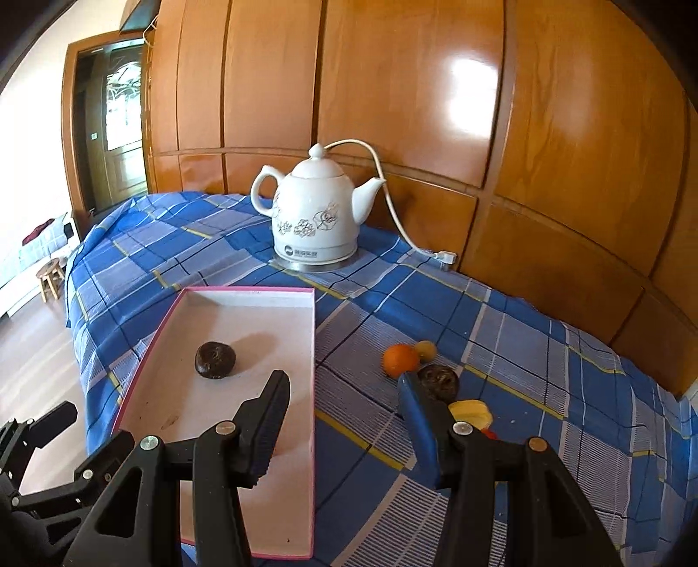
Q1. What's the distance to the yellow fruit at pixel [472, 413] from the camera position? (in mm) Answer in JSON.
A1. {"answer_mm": 224}

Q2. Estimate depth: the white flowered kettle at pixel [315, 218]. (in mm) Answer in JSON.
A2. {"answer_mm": 376}

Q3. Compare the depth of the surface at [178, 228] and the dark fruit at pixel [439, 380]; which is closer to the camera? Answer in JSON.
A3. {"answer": "dark fruit at pixel [439, 380]"}

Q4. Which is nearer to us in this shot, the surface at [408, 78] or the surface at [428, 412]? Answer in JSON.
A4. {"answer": "surface at [428, 412]"}

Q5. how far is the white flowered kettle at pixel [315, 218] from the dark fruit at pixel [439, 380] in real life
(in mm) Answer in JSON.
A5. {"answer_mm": 274}

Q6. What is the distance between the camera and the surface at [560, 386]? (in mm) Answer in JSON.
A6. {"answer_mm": 271}

